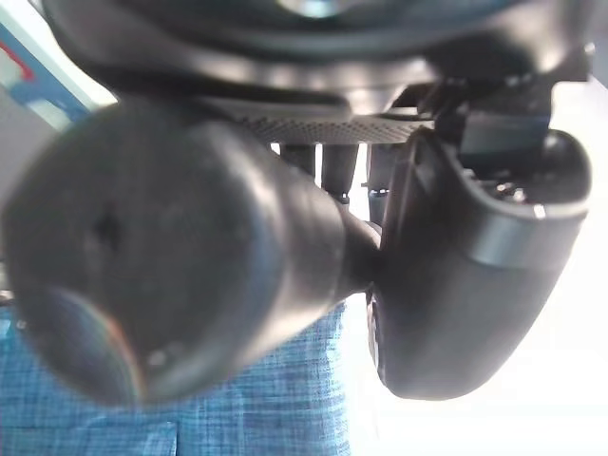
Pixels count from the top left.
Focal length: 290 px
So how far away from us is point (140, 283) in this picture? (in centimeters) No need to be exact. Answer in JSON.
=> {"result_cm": 5}
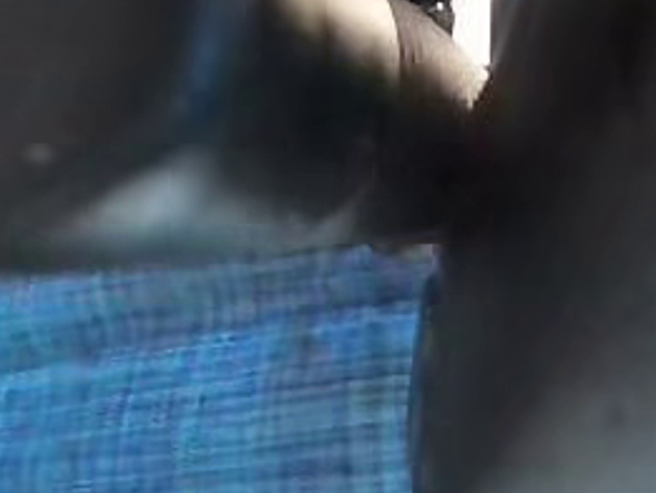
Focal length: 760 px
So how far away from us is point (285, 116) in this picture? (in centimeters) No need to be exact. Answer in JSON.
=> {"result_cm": 6}
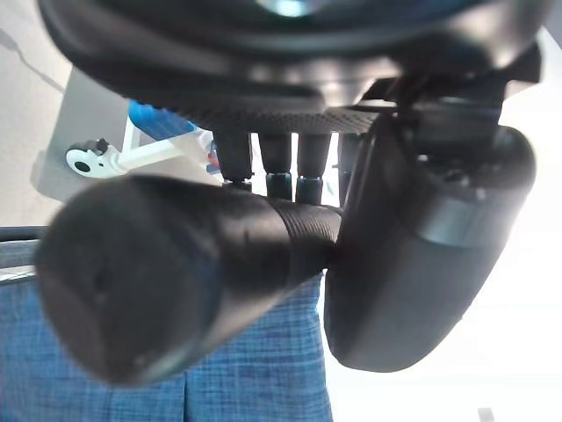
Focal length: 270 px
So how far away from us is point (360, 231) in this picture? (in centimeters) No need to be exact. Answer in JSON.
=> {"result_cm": 7}
